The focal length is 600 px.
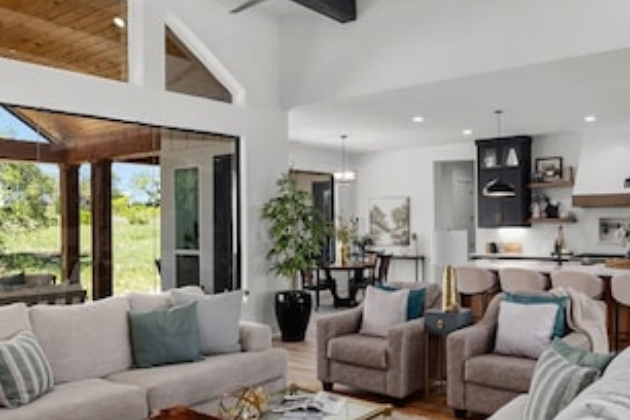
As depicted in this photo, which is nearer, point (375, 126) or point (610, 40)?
point (610, 40)

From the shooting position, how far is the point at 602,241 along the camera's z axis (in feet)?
27.7

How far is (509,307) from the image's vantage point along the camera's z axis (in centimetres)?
390

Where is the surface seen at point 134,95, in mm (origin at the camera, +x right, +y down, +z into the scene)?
(-1561, -1006, 5459)

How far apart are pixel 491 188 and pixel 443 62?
3.20m

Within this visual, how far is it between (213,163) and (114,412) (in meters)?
3.54

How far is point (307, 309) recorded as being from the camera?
680 cm

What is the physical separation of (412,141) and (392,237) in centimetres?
216

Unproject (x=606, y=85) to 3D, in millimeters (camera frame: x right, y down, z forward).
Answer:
(2887, -1225, 5650)

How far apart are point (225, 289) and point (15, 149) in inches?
97.1

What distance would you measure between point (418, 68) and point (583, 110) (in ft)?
8.89

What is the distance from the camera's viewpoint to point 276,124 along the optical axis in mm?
6815

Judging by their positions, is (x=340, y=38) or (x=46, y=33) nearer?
(x=46, y=33)

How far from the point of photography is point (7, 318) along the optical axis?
3482mm

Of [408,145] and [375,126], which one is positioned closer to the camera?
[375,126]

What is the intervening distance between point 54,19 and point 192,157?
5.71 feet

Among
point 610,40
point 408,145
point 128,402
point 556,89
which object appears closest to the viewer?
point 128,402

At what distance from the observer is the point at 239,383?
13.0 feet

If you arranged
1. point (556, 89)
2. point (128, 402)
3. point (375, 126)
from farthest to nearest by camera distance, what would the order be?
point (375, 126) > point (556, 89) > point (128, 402)

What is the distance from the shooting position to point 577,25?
4.56 meters

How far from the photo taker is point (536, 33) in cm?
479

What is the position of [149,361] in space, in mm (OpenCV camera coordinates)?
(-1032, 966, 3874)

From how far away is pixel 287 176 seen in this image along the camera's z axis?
686 cm
